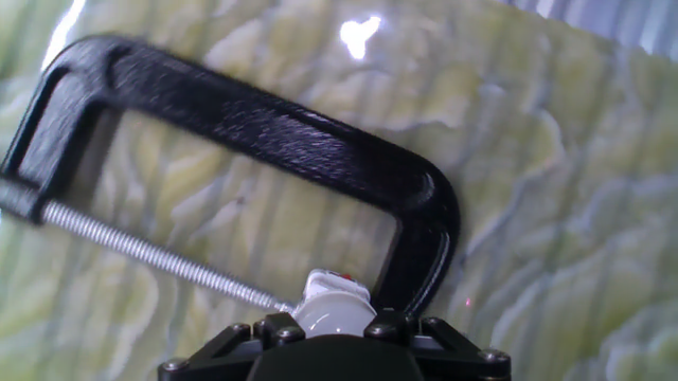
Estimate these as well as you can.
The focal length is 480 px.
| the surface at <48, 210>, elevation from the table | 2 centimeters |
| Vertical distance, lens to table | 33 centimeters |
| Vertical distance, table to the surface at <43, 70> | 0 centimeters |
